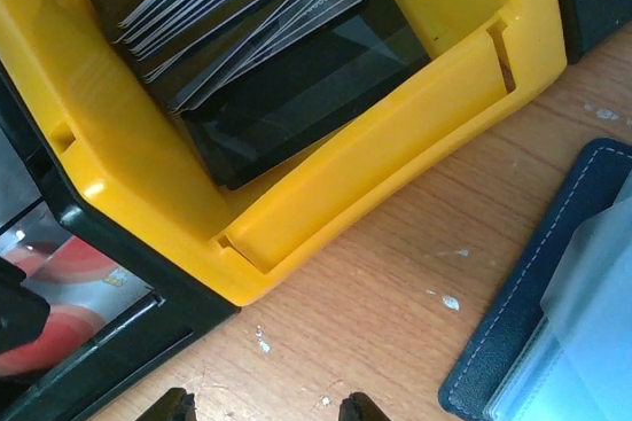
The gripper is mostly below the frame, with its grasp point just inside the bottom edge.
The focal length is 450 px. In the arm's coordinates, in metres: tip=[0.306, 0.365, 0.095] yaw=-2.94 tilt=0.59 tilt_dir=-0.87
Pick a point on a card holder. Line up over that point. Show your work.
Card holder: at (592, 186)
Spot straight below the gripper: (337, 345)
Offset right in the image ≈ 0.084 m
Offset up in the image ≈ 0.055 m
Image right, in the arm's axes = (cos(yaw), sin(yaw)) = (cos(-2.94), sin(-2.94)) = (-0.980, -0.200)
Image up, in the arm's axes = (-sin(yaw), cos(yaw)) = (0.200, -0.980)
Move = offset right · image right + offset up · image up = 0.084 · (-0.980, -0.200) + 0.055 · (0.200, -0.980) = (-0.071, -0.071) m
New position = tip + move = (0.306, 0.365) + (-0.071, -0.071) = (0.235, 0.294) m
Length of the move = √((-0.071)² + (-0.071)²) = 0.100 m
Lined up before moving (within 0.02 m)? 0.100 ≥ 0.02, so no
